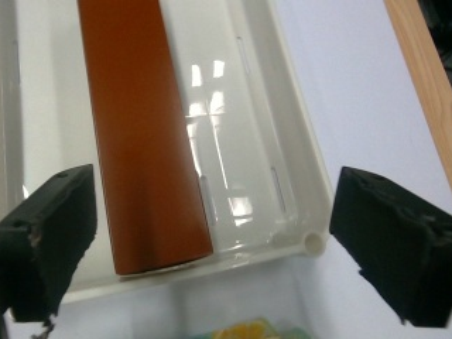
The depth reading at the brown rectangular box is 14.9 centimetres.
